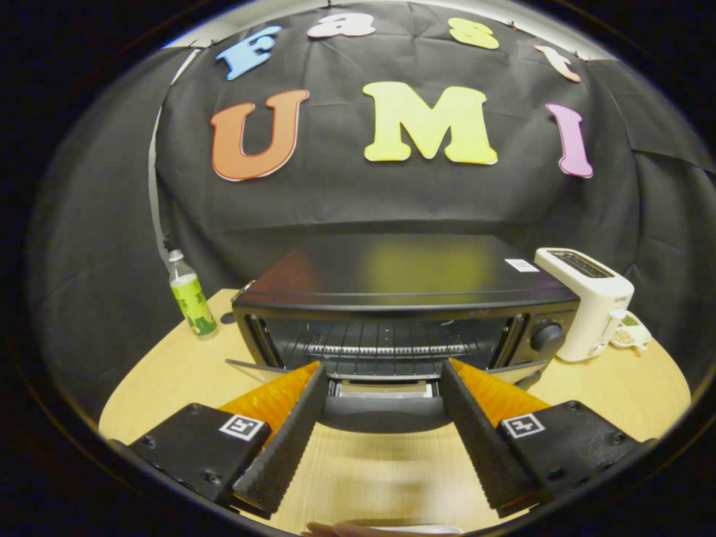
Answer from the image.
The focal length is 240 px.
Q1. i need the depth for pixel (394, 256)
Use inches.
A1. The camera is 10.9 in from pixel (394, 256).

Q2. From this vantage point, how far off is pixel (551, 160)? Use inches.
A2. That's 17.8 in.

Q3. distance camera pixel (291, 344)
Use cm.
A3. Roughly 28.2 cm.

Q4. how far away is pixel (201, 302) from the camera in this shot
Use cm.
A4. Roughly 40.2 cm.

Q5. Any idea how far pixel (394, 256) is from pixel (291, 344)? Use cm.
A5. Approximately 17.6 cm.

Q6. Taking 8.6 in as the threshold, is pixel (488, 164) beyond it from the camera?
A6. yes

